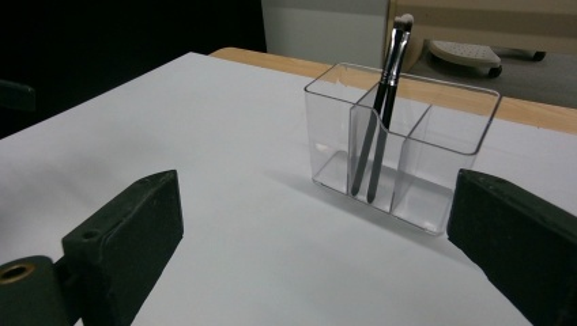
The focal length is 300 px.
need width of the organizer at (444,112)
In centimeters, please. about 12.4 cm
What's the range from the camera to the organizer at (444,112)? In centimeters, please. about 23.5 cm
